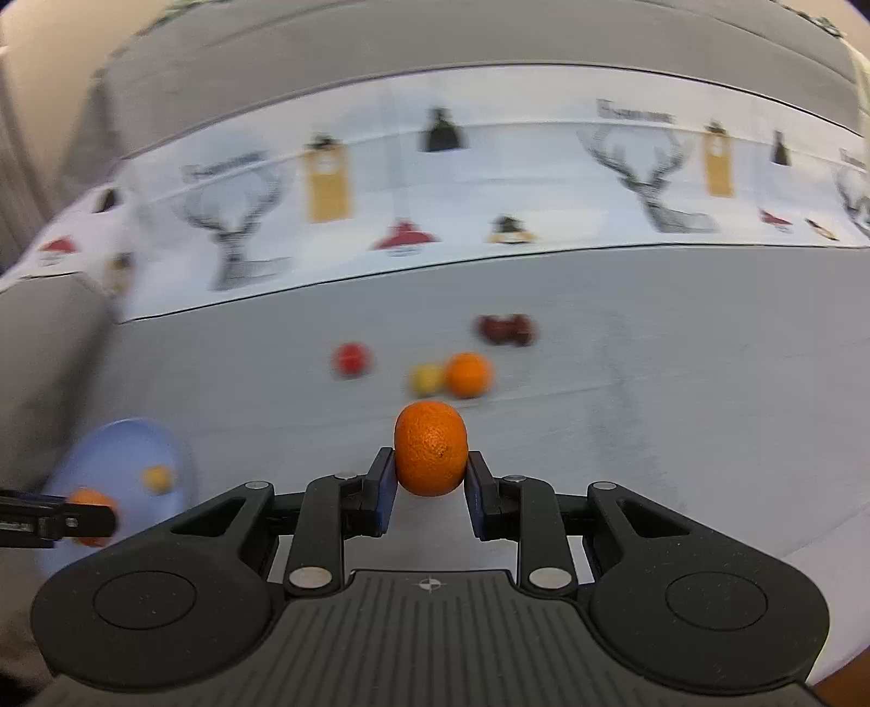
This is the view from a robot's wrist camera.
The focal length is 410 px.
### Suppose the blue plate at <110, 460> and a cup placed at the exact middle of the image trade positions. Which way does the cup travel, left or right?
left

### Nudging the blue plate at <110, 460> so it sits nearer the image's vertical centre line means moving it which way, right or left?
right

